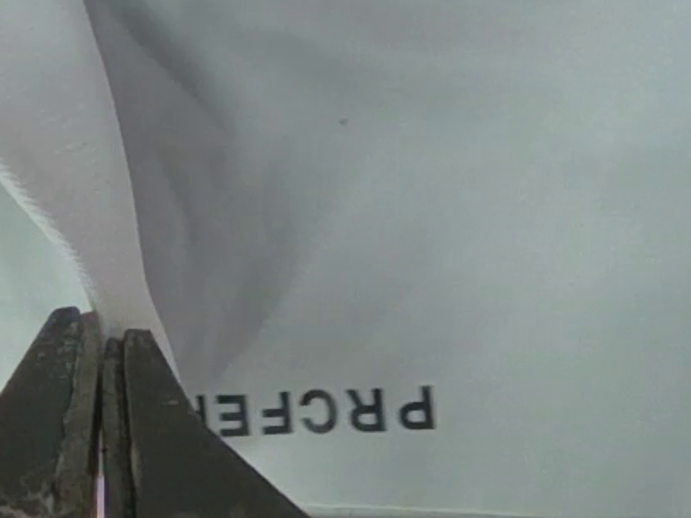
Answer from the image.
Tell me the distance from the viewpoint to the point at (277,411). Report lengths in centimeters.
20.0 cm
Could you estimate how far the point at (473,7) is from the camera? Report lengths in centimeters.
19.1 cm
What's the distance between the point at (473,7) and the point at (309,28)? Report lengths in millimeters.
27 mm
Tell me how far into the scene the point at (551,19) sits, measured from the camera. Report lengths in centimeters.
18.9 cm
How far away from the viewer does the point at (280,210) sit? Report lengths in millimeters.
197 mm
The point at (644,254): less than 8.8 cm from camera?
No
